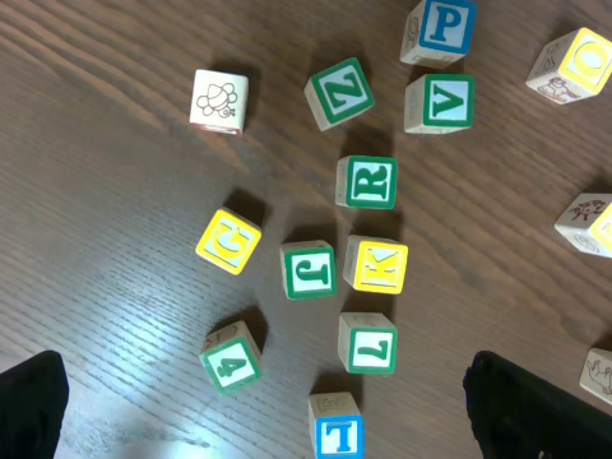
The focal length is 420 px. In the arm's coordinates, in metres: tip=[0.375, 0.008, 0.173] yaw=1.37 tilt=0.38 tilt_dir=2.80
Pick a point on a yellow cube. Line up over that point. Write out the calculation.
Yellow cube: pixel (230, 237)
Going straight down, the gripper lands at: (246, 266)
Error right in the picture ≈ -0.011 m
Error up in the picture ≈ 0.017 m
Picture right, in the arm's axes = (cos(yaw), sin(yaw)) = (cos(1.37), sin(1.37)) = (0.199, 0.980)
Picture up, in the arm's axes = (-sin(yaw), cos(yaw)) = (-0.980, 0.199)
Move = error right × picture right + error up × picture up = -0.011 × (0.199, 0.980) + 0.017 × (-0.980, 0.199) = (-0.019, -0.007) m
Target = tip + move = (0.375, 0.008) + (-0.019, -0.007) = (0.356, 0.001) m
Distance to move = √((-0.019)² + (-0.007)²) = 0.02025 m
Lined up before moving (within 0.02 m)? 0.02025 ≥ 0.02, so no
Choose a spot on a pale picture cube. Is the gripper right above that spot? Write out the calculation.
Pale picture cube: pixel (601, 223)
Going straight down, the gripper lands at: (246, 266)
Error right in the picture ≈ 0.215 m
Error up in the picture ≈ 0.027 m
Picture right, in the arm's axes = (cos(yaw), sin(yaw)) = (cos(1.37), sin(1.37)) = (0.199, 0.980)
Picture up, in the arm's axes = (-sin(yaw), cos(yaw)) = (-0.980, 0.199)
Move = error right × picture right + error up × picture up = 0.215 × (0.199, 0.980) + 0.027 × (-0.980, 0.199) = (0.016, 0.216) m
Target = tip + move = (0.375, 0.008) + (0.016, 0.216) = (0.391, 0.224) m
Distance to move = √(0.016² + 0.216²) = 0.217 m
Lined up (within 0.02 m)? 0.217 ≥ 0.02, so no
